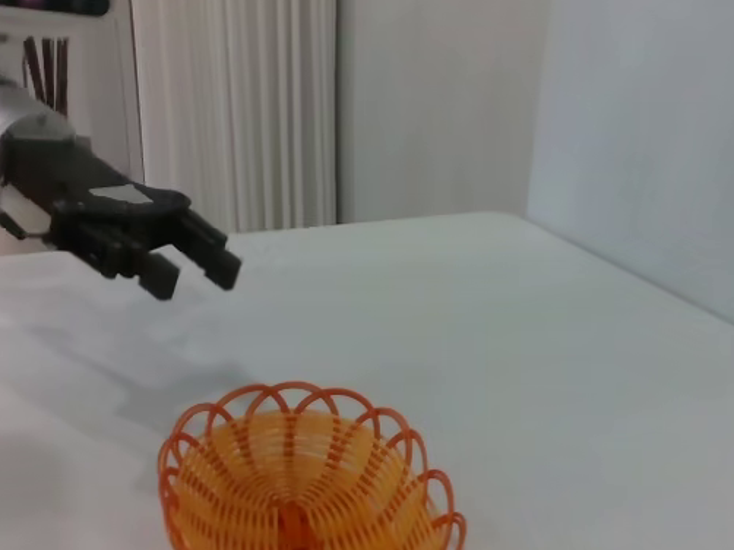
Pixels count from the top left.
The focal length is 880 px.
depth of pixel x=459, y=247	85 cm
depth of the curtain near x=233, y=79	194 cm
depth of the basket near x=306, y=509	43 cm
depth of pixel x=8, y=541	41 cm
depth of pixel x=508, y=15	125 cm
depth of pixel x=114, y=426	52 cm
